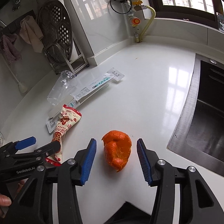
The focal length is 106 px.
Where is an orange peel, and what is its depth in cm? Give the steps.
Position in the image: (117, 150)
Endpoints: (104, 153), (131, 148)
Size in the image = sqrt((131 - 104)^2 + (153 - 148)^2) = 27 px
Physical size: about 3.5 cm
Depth = focal length * physical size / size in the image = 106 * 3.5 / 27 = 13.7 cm
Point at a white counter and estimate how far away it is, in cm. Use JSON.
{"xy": [150, 89], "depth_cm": 22.0}
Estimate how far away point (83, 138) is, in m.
0.190
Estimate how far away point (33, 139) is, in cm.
19.0
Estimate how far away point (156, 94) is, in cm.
20.7
